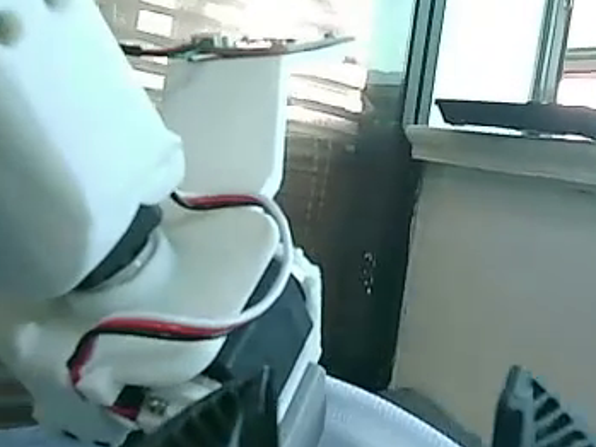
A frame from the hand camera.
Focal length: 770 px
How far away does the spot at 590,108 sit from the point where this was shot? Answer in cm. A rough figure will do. 52 cm
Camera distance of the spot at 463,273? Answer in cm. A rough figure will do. 70 cm
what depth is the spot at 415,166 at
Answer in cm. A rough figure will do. 77 cm
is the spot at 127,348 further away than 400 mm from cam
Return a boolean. false
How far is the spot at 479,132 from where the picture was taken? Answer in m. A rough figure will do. 0.63 m
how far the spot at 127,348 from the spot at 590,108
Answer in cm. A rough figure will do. 42 cm
